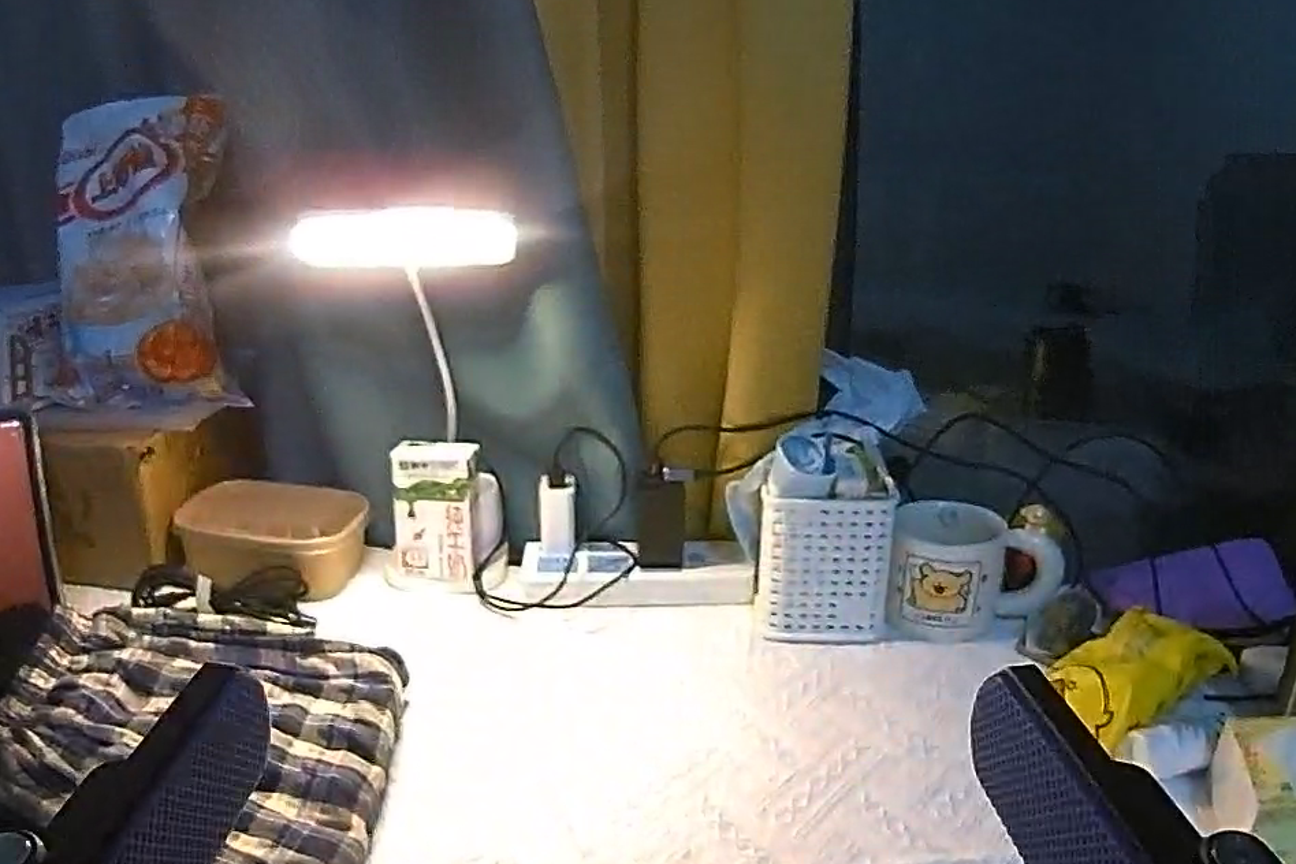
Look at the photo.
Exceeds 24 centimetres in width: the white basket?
Nope
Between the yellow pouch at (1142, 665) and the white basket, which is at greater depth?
white basket
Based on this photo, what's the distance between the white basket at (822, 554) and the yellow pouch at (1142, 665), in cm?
24.2
